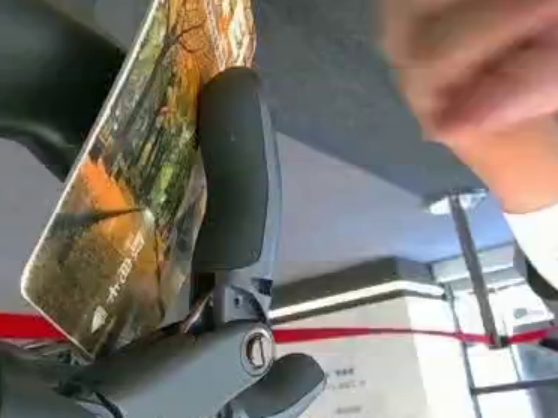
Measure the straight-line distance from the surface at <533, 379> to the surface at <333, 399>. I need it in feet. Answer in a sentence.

It's about 5.1 ft.

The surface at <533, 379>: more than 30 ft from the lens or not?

no

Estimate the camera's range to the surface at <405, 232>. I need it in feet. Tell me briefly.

Estimated at 16.2 ft.

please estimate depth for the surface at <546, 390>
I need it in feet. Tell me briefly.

Close to 17.5 ft.

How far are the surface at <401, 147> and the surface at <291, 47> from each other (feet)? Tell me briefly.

Estimated: 4.1 ft.

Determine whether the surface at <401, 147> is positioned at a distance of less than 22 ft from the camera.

yes

